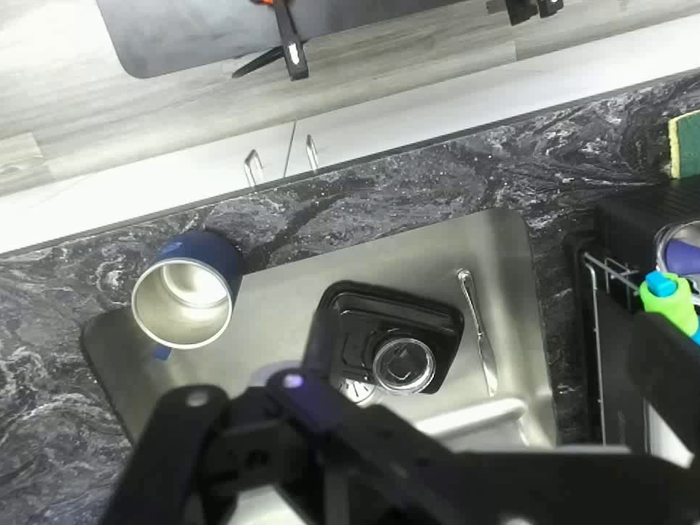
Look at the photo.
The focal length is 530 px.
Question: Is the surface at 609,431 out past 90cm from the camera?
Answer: nope

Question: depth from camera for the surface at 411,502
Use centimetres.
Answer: 7.7cm

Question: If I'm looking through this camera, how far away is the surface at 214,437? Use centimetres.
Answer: 10.0cm

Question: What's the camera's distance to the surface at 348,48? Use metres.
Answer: 1.267m

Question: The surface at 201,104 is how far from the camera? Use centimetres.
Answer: 129.7cm

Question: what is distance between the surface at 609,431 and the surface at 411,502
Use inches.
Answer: 25.4in

